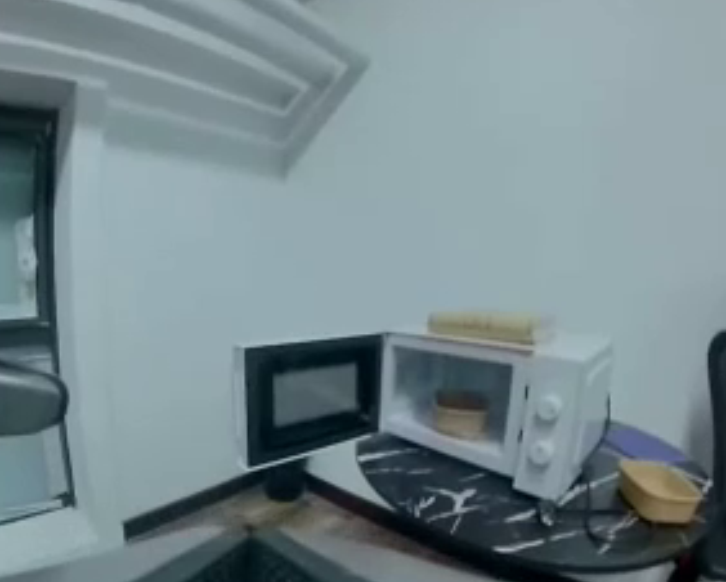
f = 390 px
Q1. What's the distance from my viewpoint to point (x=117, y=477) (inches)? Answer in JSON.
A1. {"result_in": 45}

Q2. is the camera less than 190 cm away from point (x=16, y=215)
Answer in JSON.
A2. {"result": true}

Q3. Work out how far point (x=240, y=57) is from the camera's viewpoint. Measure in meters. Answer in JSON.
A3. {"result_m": 1.52}

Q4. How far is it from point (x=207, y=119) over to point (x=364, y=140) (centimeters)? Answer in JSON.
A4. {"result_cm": 69}

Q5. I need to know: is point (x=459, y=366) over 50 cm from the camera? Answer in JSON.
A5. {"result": true}

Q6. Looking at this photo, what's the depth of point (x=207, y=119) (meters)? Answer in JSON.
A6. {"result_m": 1.55}

